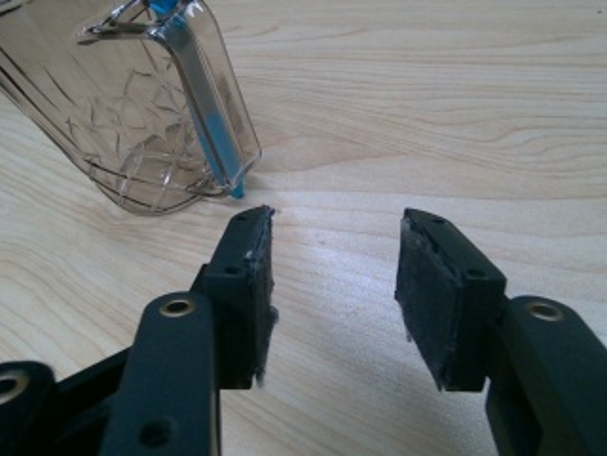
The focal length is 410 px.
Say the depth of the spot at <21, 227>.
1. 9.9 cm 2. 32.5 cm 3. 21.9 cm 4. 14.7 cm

3

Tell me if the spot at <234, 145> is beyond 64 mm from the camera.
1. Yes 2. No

1

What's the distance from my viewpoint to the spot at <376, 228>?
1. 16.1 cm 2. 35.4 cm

1

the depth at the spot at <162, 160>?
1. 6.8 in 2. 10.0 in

1

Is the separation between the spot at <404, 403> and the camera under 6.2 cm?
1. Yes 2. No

2

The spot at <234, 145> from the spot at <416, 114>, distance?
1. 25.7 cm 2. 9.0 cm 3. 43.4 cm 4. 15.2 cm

2

